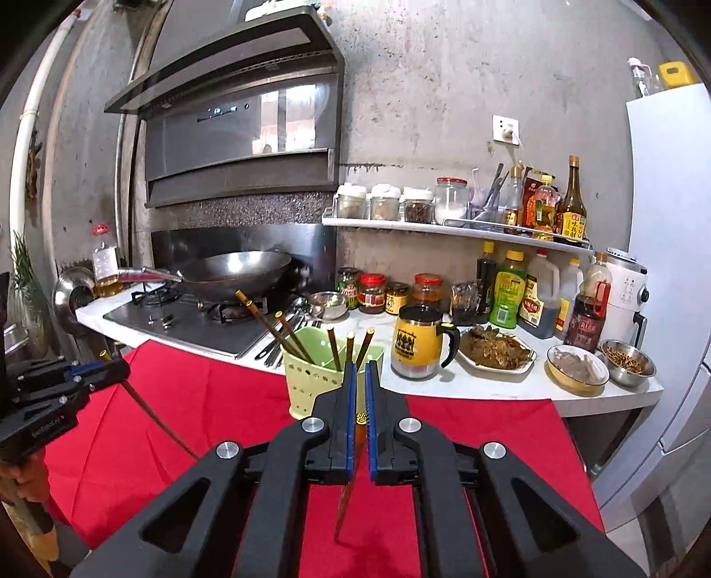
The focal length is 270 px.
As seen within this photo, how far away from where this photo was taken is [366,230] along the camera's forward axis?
2.740 feet

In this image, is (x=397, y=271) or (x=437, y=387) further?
(x=397, y=271)

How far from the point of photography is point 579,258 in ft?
2.10

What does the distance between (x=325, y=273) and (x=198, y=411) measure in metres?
0.61

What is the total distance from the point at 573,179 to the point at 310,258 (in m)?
0.88

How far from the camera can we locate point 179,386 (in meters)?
0.45

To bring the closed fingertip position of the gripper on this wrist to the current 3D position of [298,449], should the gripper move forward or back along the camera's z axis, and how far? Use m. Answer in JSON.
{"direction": "back", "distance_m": 0.063}

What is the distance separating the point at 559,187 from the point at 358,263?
0.73 meters

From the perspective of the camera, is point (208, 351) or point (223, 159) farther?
point (223, 159)

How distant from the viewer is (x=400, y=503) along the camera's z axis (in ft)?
0.90

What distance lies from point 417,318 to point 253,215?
70.0 centimetres

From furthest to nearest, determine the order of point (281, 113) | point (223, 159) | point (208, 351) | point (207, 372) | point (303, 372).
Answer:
point (223, 159) > point (281, 113) > point (208, 351) > point (207, 372) > point (303, 372)

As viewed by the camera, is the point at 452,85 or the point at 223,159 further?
the point at 223,159

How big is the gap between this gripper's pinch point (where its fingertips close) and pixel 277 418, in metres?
0.35

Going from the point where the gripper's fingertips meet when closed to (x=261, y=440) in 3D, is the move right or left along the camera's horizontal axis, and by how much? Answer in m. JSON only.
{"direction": "left", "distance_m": 0.151}

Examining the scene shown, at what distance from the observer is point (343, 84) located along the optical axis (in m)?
0.64

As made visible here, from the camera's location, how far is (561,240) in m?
0.61

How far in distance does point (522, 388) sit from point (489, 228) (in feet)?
1.37

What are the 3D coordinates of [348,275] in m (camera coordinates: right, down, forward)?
(-0.033, -0.086, 0.841)

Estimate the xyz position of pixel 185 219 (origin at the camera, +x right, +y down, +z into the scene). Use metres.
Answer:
(-0.724, -0.352, 0.943)

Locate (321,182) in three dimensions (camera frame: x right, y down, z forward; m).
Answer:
(-0.115, -0.367, 0.770)

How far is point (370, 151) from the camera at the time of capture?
0.74m

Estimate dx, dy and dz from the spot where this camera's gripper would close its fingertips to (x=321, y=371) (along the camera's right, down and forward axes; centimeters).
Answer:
(-5.1, 5.4, 22.6)

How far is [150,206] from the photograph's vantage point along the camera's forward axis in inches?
35.27

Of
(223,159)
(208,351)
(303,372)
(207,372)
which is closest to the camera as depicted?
(303,372)

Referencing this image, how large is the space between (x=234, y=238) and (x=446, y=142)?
0.80m

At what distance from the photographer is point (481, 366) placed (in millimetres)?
531
